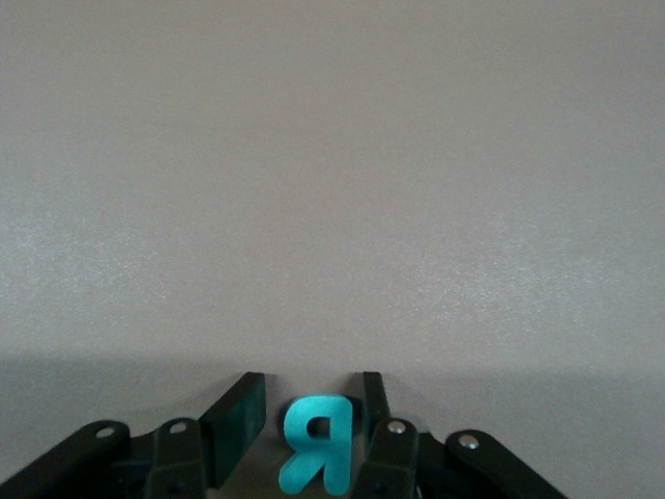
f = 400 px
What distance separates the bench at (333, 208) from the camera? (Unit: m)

0.170 m

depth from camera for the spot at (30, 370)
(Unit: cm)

14.8 cm

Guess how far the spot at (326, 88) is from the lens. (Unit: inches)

7.1 in

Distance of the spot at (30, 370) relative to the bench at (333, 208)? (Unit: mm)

130 mm

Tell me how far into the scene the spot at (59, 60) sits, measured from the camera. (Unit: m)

0.173 m

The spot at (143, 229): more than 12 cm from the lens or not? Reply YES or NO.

YES

